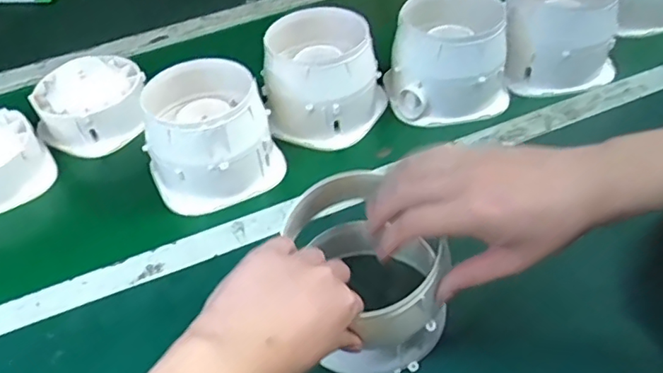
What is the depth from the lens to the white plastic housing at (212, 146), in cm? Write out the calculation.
Opposite edges: (180, 62), (232, 205)
Real size across the view ≈ 16.0 cm
Apparent size = √((232 - 180)² + (205 - 62)²) = 152 px
Focal length ≈ 560 px
Depth = focal length × real size / apparent size = 560 × 16.0 / 152 = 58.9 cm
